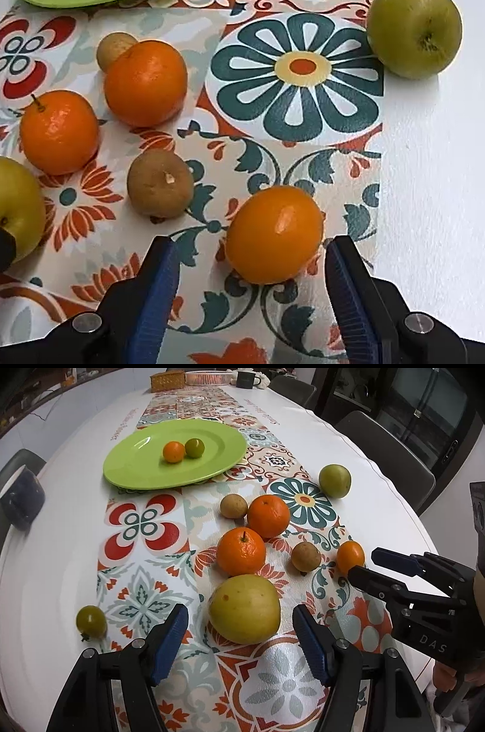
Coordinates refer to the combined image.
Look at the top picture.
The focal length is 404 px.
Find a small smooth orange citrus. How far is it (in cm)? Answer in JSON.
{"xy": [274, 234], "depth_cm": 13.2}
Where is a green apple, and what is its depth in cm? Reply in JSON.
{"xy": [414, 29], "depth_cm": 16.8}
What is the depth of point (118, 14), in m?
0.253
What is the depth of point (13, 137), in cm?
20.4
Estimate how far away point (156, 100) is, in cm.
17.5
